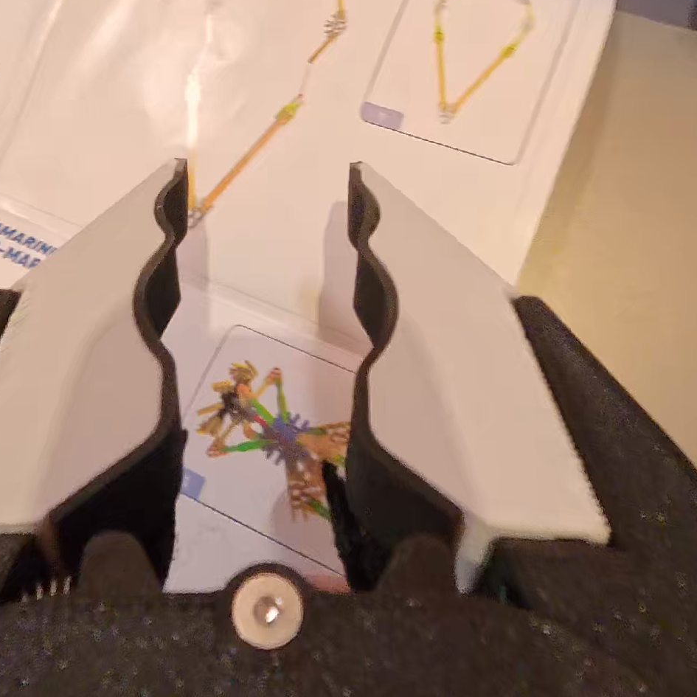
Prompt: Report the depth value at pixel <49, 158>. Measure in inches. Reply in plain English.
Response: The estimated depth of pixel <49, 158> from the camera is 7.7 in.

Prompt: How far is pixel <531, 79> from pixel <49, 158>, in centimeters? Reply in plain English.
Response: The actual distance between pixel <531, 79> and pixel <49, 158> is close to 16.9 cm.

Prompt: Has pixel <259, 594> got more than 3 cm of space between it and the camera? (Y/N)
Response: Y

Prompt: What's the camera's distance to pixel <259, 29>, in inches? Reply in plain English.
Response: The depth of pixel <259, 29> is 7.5 in.

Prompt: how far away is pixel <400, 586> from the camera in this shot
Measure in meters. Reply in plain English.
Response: The distance from the camera to pixel <400, 586> is 0.064 m.

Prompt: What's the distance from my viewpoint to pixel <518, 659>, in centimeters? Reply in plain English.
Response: From where the picture was taken, pixel <518, 659> is about 5.7 cm away.

